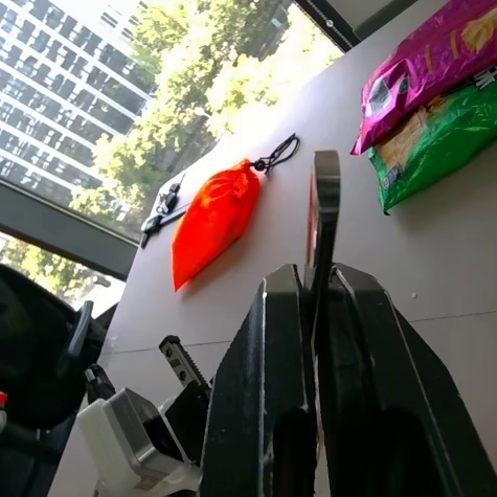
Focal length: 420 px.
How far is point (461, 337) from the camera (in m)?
0.277
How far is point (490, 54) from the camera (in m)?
0.308
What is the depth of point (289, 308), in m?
0.073
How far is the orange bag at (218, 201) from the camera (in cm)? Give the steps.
True span ≈ 7.9 cm
Edges: (201, 189), (248, 222)
Span in the image = √((248 - 201)² + (222 - 189)²) = 57 px
Distance from the camera = focal length · true span / span in the image = 420 · 7.9 / 57 = 58.2 cm
